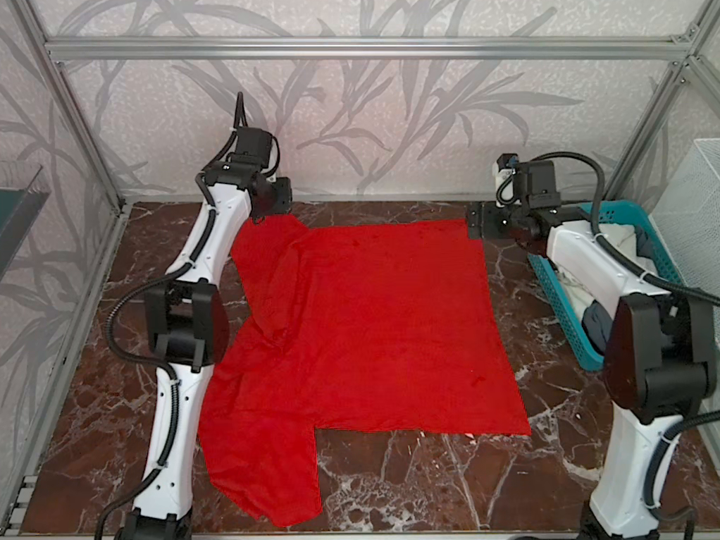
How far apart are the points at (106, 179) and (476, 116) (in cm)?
84.8
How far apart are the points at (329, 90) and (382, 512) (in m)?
0.78
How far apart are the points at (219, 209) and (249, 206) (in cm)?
5.6
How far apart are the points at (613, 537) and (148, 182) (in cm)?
112.9
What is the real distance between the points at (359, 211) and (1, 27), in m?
0.77
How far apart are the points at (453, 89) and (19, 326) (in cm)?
94.5
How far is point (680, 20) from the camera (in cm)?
95.5
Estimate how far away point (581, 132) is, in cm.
115.7
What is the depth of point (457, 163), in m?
1.23
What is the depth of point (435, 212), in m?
1.23
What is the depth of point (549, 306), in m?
1.04
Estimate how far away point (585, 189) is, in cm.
128.0
